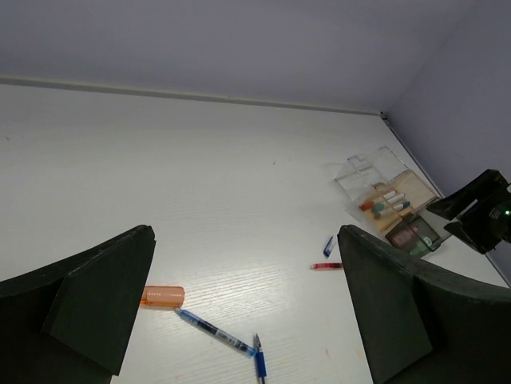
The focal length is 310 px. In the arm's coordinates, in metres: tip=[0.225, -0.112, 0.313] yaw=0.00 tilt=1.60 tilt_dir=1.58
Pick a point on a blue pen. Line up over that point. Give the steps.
Blue pen: pixel (184, 314)
Where the gripper would land: (170, 370)
Gap right in the image: about 0.005 m
Gap up in the image: about 0.065 m
Image right, in the arm's axes = (cos(yaw), sin(yaw)) = (cos(0.00), sin(0.00)) = (1.000, 0.000)
Image up, in the arm's axes = (-sin(yaw), cos(yaw)) = (0.000, 1.000)
Move = gap right * image right + gap up * image up = 0.005 * (1.000, 0.000) + 0.065 * (0.000, 1.000) = (0.005, 0.065) m
New position = tip + move = (0.225, -0.112) + (0.005, 0.065) = (0.230, -0.047) m
Length of the move = sqrt(0.005^2 + 0.065^2) = 0.065 m
Lined up already (within 0.02 m)? 0.065 >= 0.02, so no
